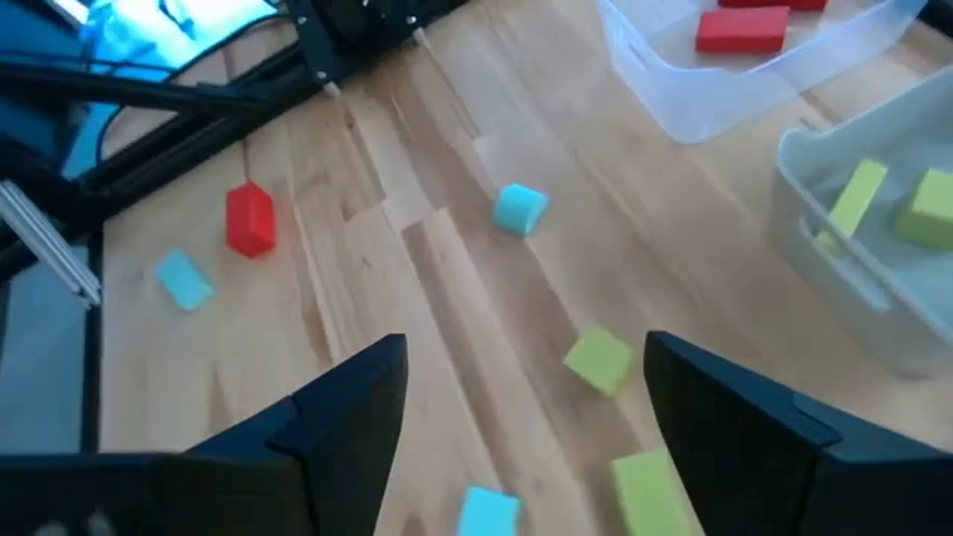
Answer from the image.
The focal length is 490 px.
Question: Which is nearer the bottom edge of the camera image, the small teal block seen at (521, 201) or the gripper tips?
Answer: The gripper tips.

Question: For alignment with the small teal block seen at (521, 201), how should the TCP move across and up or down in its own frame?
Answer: Right 16 mm / down 25 mm.

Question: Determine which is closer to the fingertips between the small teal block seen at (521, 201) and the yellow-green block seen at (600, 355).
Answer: The yellow-green block.

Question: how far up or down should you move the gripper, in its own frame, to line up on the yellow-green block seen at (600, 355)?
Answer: Down 93 mm.

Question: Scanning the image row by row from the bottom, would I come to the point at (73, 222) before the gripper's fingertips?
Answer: No.

